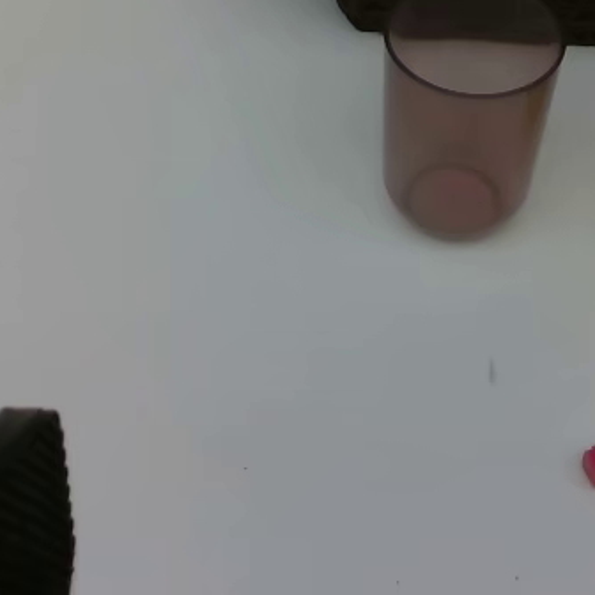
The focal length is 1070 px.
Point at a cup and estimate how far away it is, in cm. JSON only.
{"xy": [473, 108], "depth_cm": 38.2}
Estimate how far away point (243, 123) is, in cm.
49.8
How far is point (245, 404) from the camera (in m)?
0.404
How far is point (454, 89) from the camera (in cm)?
39.1
